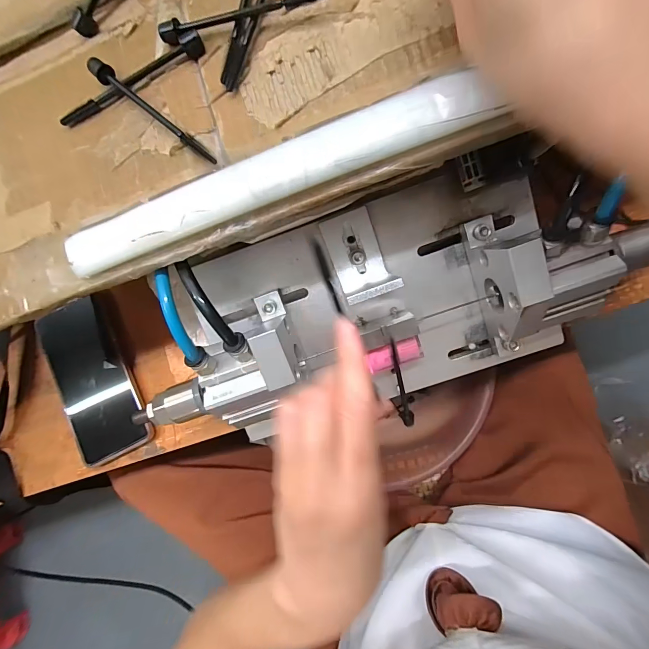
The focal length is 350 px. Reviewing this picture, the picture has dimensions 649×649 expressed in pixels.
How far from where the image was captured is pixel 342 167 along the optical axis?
0.179 metres

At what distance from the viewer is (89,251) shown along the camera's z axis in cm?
19.9

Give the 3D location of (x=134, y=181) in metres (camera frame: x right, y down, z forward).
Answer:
(-0.115, -0.087, 0.211)

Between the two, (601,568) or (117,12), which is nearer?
(117,12)

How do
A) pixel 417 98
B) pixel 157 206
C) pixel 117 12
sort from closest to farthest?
1. pixel 417 98
2. pixel 157 206
3. pixel 117 12

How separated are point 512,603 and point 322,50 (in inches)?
16.77

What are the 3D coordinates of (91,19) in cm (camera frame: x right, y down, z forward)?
(-14.5, -19.0, 21.6)

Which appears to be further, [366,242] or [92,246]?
[366,242]

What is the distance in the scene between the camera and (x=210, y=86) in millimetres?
206

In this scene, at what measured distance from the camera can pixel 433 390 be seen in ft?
1.887

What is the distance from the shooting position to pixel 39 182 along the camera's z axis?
0.220 metres

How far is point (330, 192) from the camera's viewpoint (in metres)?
0.189

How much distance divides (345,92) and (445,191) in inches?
4.30

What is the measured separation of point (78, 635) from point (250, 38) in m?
2.274

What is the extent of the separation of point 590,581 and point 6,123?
22.49 inches

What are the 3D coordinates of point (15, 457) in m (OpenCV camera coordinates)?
(-0.321, 0.138, 0.360)

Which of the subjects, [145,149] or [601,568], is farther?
[601,568]

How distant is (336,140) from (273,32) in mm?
86

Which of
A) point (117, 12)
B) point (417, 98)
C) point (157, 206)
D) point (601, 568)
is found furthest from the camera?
point (601, 568)

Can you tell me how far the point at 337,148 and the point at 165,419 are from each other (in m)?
0.220

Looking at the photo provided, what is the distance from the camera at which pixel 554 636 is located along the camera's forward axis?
26.3 centimetres

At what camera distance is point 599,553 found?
1.068 feet

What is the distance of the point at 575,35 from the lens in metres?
0.114
